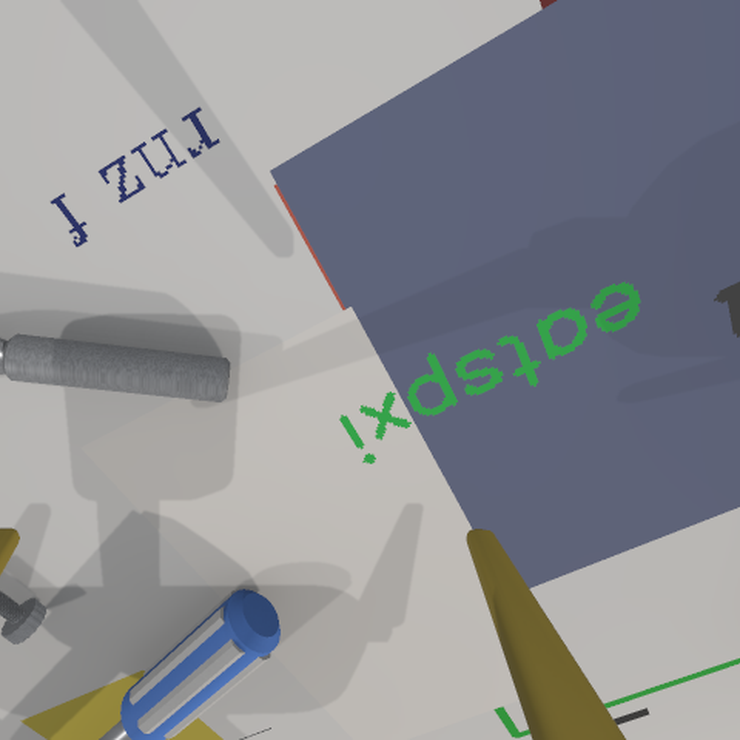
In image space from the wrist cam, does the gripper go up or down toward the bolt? Down.
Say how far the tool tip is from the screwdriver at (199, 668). 6.6 centimetres.
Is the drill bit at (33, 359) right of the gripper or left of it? Left.
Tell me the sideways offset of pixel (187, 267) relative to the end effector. Left by 1.3 centimetres.
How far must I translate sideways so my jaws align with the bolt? Left by 7.1 centimetres.
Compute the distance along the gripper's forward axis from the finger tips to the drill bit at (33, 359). 2.1 centimetres.
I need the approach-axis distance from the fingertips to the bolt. 1.8 centimetres.
